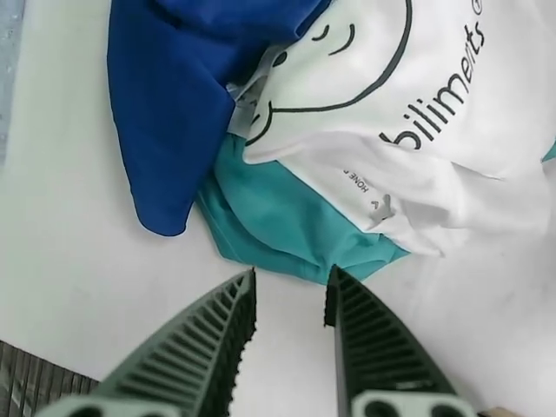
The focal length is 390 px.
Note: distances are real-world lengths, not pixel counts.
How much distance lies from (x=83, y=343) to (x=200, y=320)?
0.28 m

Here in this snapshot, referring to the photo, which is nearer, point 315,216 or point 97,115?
point 315,216

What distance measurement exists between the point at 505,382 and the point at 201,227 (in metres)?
0.23

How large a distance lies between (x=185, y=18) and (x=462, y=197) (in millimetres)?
176

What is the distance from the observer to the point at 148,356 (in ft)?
0.30

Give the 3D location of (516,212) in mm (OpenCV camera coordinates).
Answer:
(125, 2, 208)

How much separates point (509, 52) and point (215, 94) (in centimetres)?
16.2

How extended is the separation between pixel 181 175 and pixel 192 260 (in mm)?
82

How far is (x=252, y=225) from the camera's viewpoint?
255mm

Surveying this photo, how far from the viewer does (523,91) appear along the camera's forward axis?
21.1 cm

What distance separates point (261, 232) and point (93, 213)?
0.507 ft

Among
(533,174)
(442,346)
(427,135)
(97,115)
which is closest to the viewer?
(427,135)

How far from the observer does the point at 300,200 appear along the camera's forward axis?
23.8 centimetres

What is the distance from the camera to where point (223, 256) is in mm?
287

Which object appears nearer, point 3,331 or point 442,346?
point 442,346

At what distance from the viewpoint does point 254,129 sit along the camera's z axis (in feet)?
0.63

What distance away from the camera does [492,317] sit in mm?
251

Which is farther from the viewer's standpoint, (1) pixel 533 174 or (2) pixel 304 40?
(1) pixel 533 174

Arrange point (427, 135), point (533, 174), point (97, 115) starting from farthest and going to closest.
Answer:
point (97, 115)
point (533, 174)
point (427, 135)

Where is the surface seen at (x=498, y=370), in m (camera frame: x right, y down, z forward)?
(0.141, 0.104, 0.252)

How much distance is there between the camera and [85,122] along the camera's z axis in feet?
1.03

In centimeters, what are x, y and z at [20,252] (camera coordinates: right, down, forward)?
(-22.3, 3.8, 34.0)

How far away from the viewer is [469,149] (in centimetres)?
19.0
